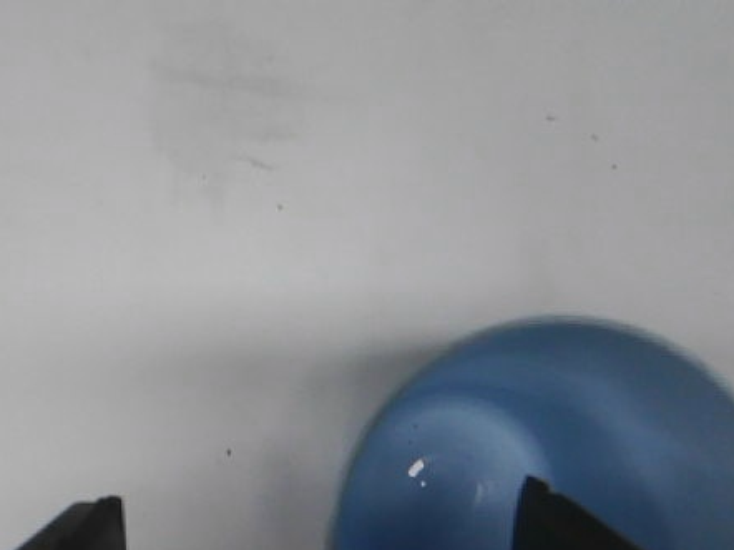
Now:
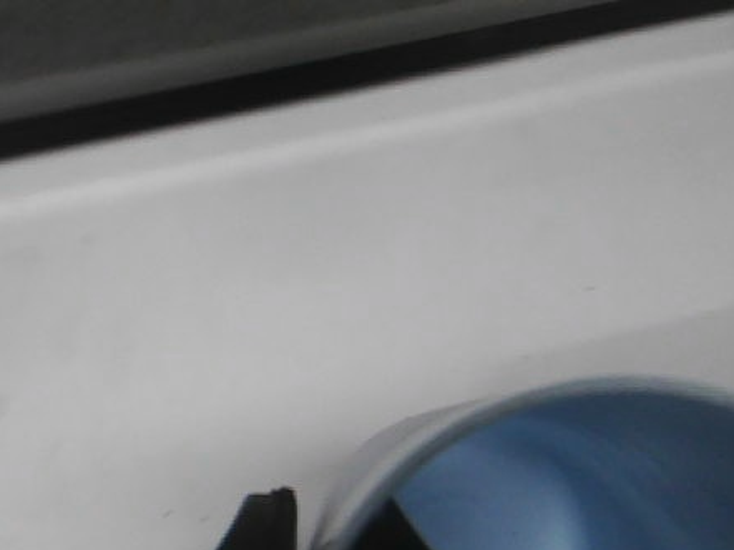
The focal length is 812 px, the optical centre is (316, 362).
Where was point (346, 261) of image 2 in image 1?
out of view
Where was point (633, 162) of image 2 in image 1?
out of view
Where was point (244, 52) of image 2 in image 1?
out of view
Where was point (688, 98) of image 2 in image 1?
out of view
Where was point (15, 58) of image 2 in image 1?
out of view
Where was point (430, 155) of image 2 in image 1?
out of view
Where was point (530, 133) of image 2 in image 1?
out of view
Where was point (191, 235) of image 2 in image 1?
out of view
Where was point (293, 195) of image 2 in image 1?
out of view
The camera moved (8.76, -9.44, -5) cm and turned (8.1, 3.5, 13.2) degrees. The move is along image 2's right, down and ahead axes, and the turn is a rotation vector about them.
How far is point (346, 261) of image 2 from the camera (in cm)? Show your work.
In image 1: out of view, so can't triangulate
Estimated depth ≈ 30.1 cm
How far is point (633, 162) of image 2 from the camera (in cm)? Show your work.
In image 1: out of view, so can't triangulate
Estimated depth ≈ 32.1 cm
